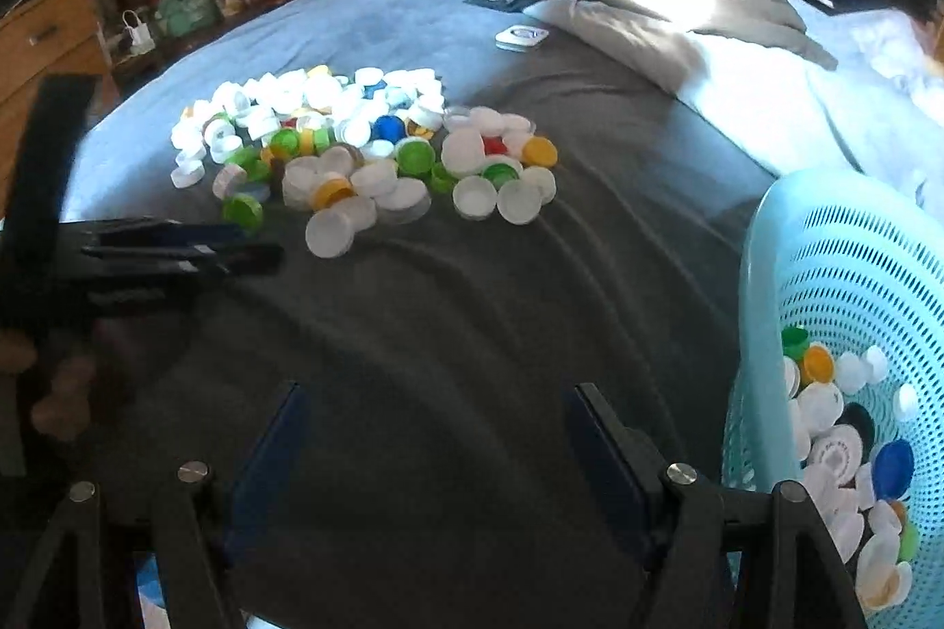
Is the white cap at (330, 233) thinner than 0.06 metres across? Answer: yes
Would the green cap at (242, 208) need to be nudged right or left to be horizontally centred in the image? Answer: right
